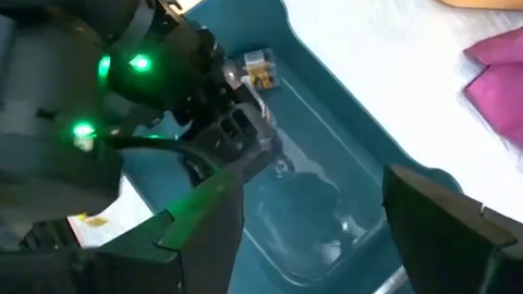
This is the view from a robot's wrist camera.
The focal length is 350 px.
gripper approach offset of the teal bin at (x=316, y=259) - 0.19 metres
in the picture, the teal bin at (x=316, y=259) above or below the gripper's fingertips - below
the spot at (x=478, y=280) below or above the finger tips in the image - below
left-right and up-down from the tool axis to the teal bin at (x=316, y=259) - 0.02 metres right, 0.21 metres down
